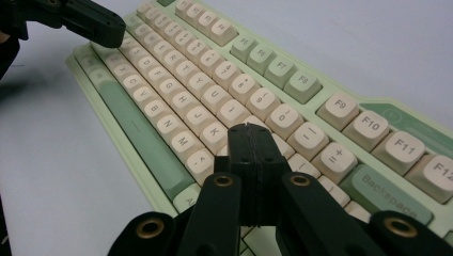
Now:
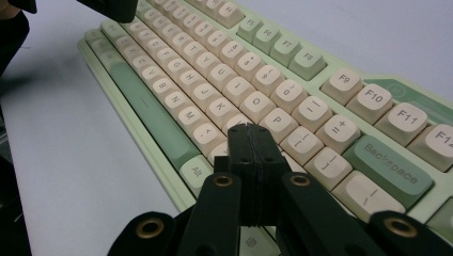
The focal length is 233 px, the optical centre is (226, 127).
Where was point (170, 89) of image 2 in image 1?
[163, 112]
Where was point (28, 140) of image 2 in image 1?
[15, 163]
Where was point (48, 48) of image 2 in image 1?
[36, 63]
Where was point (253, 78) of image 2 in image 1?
[248, 101]
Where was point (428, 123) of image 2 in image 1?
[426, 151]
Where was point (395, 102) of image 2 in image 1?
[392, 129]
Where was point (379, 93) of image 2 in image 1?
[376, 120]
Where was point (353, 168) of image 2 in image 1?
[350, 198]
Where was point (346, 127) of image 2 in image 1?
[343, 156]
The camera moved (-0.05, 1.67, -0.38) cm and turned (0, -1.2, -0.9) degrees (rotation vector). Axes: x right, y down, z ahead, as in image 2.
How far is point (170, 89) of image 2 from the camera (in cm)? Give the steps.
Match in image 1: (163, 112)
Lens distortion: small
Without the rotation = (163, 112) rotated by (0, 1.2, 0.9) degrees = (168, 111)
Parallax in y = 111 - 89 = 22 px
Pixels from centre = 111 - 127 = -16 px
Depth = (focal length * move down - pixels from centre * move ahead) / parallax = (233 * 1.67 - (-16) * (-0.38)) / 22 = (389.11 - 6.08) / 22 = 383.03 / 22 = 17.4 cm
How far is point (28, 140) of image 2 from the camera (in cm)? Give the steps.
Match in image 1: (15, 163)
Lens distortion: small
Without the rotation = (15, 163) rotated by (0, 1.2, 0.9) degrees = (23, 159)
Parallax in y = 159 - 140 = 19 px
Pixels from centre = 159 - 127 = 32 px
Depth = (focal length * move down - pixels from centre * move ahead) / parallax = (233 * 1.67 - 32 * (-0.38)) / 19 = (389.11 - (-12.16)) / 19 = 401.27 / 19 = 21.1 cm
